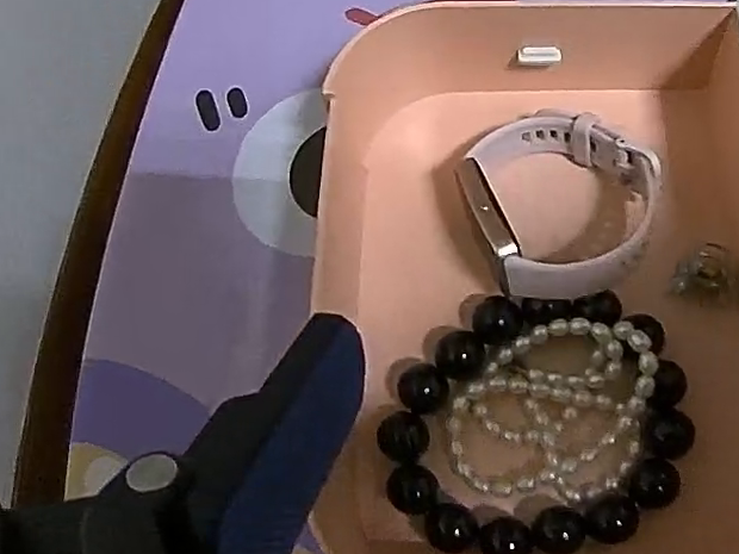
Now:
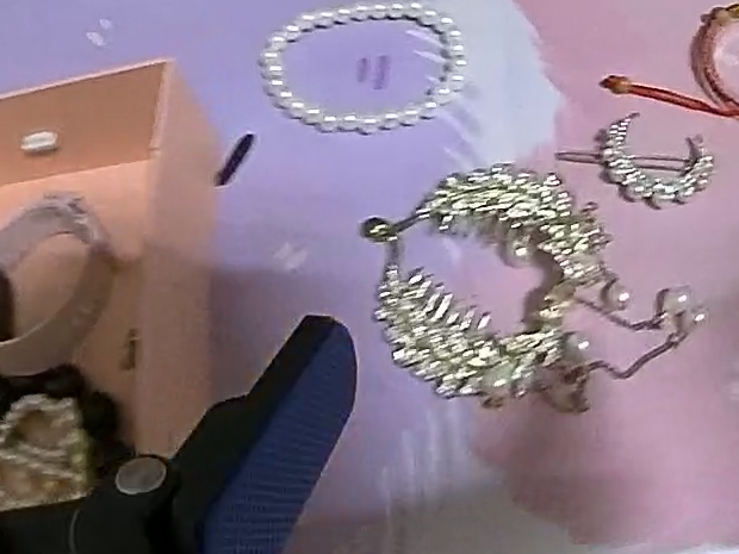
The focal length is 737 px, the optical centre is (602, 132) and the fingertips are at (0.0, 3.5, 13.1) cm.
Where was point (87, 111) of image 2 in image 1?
[608, 35]
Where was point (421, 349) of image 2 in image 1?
out of view
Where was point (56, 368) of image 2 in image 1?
[597, 294]
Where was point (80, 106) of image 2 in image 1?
[602, 29]
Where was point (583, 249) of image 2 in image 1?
out of view
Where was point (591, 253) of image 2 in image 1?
out of view
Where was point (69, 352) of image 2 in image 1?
[619, 276]
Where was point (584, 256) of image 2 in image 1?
out of view
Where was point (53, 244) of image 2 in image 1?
[532, 162]
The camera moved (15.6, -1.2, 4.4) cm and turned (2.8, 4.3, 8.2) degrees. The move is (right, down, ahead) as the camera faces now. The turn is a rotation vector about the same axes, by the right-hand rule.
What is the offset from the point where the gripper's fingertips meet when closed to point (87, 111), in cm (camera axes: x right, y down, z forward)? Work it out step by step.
Match in image 1: (608, 35)
Lens distortion: too large to triangulate
Depth ≈ 20.4 cm
Right of the camera ≈ -17.4 cm
Down from the camera ≈ -0.7 cm
From the fingertips = (right, down, depth) − fingertips = (-17.4, -0.7, 20.4) − (0.0, 3.5, 13.1) = (-17.4, -4.2, 7.3) cm
Would closing now pinch that exact spot? no
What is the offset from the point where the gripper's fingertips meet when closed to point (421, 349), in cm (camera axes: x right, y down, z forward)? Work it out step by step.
Match in image 1: out of view, so can't triangulate
Depth ≈ 20.5 cm
Right of the camera ≈ -5.3 cm
Down from the camera ≈ 6.4 cm
From the fingertips = (right, down, depth) − fingertips = (-5.3, 6.4, 20.5) − (0.0, 3.5, 13.1) = (-5.3, 2.9, 7.4) cm
Would closing now pinch that exact spot? no
